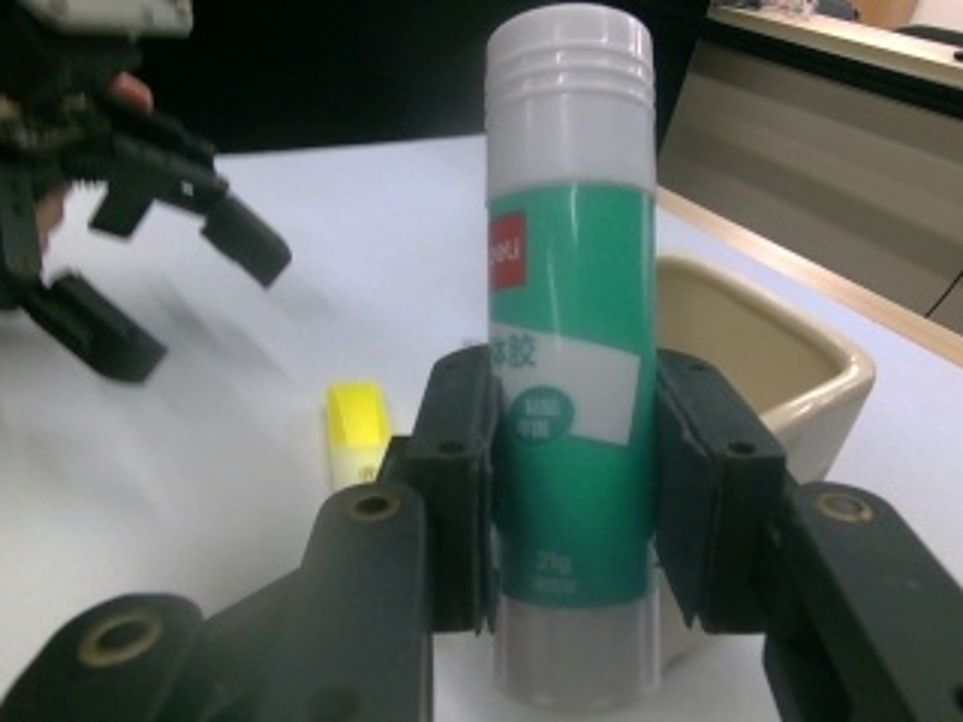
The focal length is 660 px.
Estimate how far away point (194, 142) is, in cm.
29.4
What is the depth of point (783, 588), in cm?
6.9
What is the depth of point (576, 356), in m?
0.088
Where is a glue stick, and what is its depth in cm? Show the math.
Position in the image: (570, 52)
Edge pixels: (492, 358), (655, 357)
Size in the image = sqrt((655 - 492)^2 + (358 - 357)^2) = 163 px
Real size ≈ 2.3 cm
Distance = focal length * real size / size in the image = 660 * 2.3 / 163 = 9.3 cm
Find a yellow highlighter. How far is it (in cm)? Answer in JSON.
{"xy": [356, 404], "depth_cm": 27.3}
